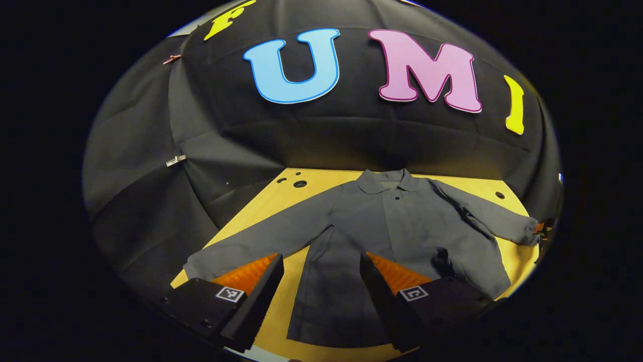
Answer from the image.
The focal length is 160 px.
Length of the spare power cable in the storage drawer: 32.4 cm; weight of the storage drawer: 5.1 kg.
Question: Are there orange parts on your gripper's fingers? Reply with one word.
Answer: Yes

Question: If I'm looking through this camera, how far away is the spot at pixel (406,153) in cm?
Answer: 50.2

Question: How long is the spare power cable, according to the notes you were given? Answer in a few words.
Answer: 32.4 cm

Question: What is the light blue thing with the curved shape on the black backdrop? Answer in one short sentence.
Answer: It is a large cut-out letter U.

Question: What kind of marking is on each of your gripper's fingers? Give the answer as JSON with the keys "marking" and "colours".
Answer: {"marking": "square fiducial tag", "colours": ["black", "white"]}

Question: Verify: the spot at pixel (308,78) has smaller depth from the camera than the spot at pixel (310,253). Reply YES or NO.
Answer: NO

